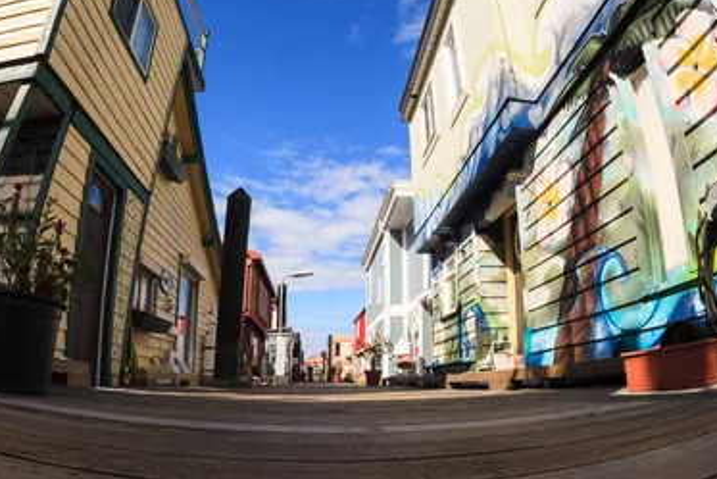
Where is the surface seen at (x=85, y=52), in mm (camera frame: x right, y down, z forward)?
(-2647, -1805, 4359)

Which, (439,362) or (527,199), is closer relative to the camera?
(527,199)

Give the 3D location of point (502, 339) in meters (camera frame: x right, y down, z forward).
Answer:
(1.88, 1.35, 6.93)

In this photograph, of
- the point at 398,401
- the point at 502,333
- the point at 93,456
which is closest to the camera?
the point at 93,456

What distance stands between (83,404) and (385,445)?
1564 mm

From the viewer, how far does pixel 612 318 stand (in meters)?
4.35

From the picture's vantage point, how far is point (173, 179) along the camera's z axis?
7.42 m

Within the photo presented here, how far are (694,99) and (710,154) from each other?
0.43 m

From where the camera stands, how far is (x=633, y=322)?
4097mm

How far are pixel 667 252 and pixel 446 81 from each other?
5.84 meters

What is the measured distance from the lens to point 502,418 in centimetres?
218

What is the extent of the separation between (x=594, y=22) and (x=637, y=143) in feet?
4.17

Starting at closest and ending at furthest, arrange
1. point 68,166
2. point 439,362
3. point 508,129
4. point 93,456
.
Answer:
point 93,456 → point 68,166 → point 508,129 → point 439,362

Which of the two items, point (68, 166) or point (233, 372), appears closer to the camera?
point (68, 166)

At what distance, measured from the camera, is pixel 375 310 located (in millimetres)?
20471

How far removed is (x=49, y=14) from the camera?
383 centimetres

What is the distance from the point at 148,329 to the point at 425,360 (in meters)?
6.52

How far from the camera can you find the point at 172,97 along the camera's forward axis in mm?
6801

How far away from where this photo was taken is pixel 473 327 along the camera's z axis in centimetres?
733

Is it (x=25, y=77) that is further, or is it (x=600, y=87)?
(x=600, y=87)

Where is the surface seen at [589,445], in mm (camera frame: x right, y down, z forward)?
(604, 552, 1415)

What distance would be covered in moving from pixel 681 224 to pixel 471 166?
11.1 feet

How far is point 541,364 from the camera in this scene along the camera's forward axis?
5497mm
